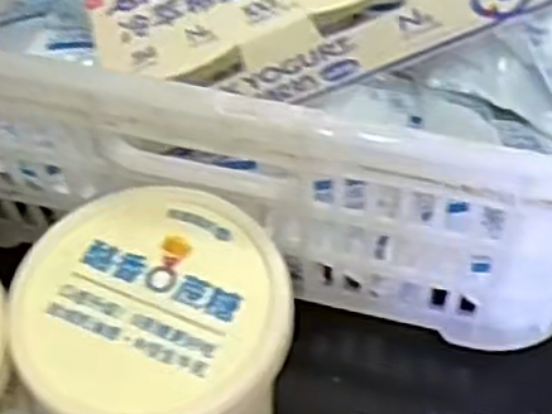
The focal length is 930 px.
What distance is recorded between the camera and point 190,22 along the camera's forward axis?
1.620ft

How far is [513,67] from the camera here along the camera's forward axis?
0.58 metres

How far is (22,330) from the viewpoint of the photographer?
15.36 inches

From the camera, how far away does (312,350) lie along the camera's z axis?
0.53m

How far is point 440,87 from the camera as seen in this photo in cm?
58.4

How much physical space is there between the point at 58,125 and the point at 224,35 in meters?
0.10

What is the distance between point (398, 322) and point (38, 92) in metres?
0.23

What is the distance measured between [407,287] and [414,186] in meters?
0.10

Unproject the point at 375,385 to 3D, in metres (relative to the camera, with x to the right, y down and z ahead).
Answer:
(0.057, 0.102, 0.519)

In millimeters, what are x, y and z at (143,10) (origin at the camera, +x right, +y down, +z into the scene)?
(-70, -104, 510)

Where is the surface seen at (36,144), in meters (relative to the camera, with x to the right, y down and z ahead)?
(-0.120, -0.031, 0.478)

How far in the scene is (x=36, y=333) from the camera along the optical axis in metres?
0.39

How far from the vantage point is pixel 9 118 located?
0.46 meters

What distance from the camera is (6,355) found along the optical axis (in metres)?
0.39

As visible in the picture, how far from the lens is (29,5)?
594mm
